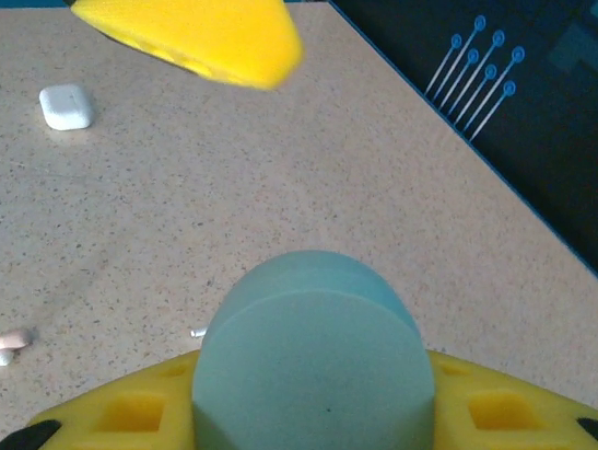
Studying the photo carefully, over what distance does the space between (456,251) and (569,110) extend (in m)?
0.23

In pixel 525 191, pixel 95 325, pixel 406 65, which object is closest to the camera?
pixel 95 325

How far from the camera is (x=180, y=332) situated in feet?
1.14

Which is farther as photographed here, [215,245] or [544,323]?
[544,323]

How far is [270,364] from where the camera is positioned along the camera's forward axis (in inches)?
2.55

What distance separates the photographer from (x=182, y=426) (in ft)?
0.21

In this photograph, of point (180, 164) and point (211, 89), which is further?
point (211, 89)

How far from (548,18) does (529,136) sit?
0.14 metres

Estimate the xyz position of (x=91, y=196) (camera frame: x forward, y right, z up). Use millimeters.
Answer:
(402, -194, 27)

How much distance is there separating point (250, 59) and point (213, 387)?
8.3 centimetres

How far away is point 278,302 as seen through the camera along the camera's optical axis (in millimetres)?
64

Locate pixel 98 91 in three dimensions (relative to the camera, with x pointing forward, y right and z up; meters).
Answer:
(0.488, -0.229, 0.153)

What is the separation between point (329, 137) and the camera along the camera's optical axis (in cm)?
53.9

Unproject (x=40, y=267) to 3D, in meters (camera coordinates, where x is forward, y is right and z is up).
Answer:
(0.349, -0.209, -0.034)

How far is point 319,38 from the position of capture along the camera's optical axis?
68.5cm

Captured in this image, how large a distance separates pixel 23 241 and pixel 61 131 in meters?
0.14

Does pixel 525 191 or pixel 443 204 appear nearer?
pixel 443 204

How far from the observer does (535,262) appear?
49.5cm

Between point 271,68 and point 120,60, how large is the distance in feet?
1.62

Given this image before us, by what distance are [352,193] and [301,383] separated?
0.43 meters

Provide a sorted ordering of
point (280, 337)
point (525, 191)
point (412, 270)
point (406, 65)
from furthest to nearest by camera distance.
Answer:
point (406, 65)
point (525, 191)
point (412, 270)
point (280, 337)

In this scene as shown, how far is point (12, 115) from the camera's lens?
1.430 feet

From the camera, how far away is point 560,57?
0.50 m
